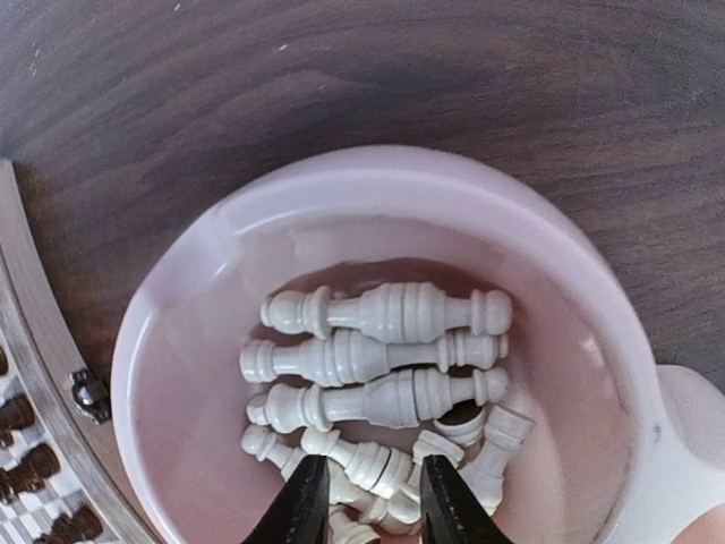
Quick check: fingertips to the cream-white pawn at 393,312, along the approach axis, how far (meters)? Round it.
0.02 meters
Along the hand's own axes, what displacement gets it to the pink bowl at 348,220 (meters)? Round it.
0.01 meters left, 0.07 meters up and 0.01 meters forward
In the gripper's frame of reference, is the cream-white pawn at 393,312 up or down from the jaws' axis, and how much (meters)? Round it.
0.04 meters up
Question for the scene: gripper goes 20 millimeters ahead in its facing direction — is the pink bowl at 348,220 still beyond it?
No
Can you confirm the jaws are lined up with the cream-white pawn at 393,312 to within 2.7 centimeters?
No
